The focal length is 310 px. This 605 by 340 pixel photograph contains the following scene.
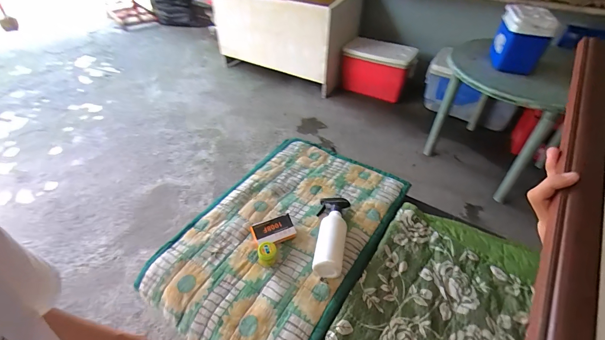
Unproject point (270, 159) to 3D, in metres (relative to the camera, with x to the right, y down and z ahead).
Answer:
(-0.107, -0.034, 1.043)

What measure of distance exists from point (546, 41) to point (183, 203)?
87.98 inches

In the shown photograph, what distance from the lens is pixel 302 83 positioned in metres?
2.853

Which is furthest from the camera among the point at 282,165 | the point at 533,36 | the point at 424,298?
the point at 533,36

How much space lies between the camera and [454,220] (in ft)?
2.942

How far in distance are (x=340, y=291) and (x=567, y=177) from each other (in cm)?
52.0

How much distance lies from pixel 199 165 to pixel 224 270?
1.543 metres

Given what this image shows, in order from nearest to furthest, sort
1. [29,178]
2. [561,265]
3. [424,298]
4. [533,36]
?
[561,265] → [424,298] → [533,36] → [29,178]

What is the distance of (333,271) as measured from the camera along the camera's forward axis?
72.4 centimetres

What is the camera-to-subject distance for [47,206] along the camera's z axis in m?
1.912

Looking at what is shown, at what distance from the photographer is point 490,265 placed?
77.9 centimetres

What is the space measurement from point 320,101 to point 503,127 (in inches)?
57.81

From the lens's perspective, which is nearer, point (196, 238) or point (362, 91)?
point (196, 238)

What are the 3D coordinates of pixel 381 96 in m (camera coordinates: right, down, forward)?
(0.683, -0.635, 2.684)

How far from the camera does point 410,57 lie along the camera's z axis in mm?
2553

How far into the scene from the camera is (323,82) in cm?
274.7

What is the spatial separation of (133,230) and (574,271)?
1.877 meters

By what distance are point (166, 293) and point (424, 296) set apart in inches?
23.64

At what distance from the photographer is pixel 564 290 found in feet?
0.833

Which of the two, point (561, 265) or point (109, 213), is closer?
point (561, 265)

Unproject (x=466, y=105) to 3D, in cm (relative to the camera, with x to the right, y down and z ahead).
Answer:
(128.8, -50.9, 243.9)

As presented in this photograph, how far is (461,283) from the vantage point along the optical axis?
2.422ft

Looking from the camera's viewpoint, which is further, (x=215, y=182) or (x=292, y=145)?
(x=215, y=182)
